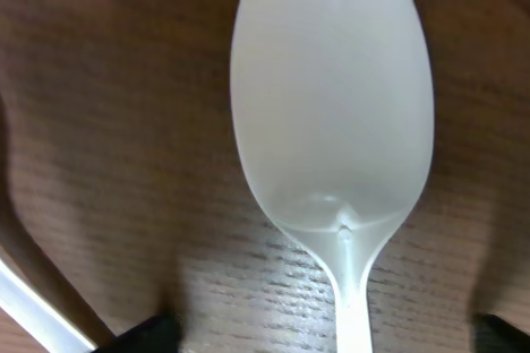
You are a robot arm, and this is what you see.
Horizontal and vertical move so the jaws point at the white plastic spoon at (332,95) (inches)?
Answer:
Right 0.1 inches, up 2.4 inches
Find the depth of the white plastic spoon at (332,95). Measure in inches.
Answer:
2.6 inches
